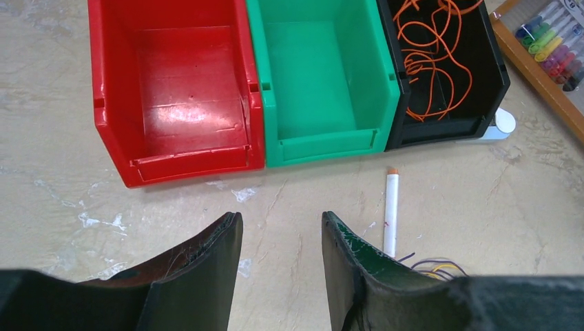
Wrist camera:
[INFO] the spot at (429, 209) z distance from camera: 32.9 cm
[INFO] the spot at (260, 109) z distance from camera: 23.5 cm
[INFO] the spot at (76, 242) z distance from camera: 26.1 cm
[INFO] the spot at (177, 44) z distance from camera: 31.0 cm
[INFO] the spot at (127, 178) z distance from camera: 24.2 cm
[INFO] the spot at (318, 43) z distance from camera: 34.0 cm
